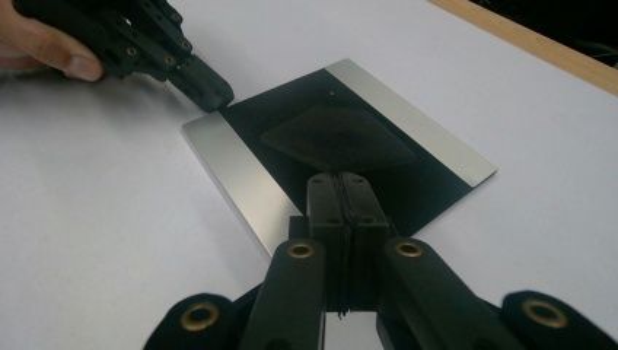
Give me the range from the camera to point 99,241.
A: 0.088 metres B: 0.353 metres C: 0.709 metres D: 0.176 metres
D
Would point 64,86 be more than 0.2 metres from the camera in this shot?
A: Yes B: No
A
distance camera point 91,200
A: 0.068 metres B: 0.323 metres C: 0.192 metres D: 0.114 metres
C
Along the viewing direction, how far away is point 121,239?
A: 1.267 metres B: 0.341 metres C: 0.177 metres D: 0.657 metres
C
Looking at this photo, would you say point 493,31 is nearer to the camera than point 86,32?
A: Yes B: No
B
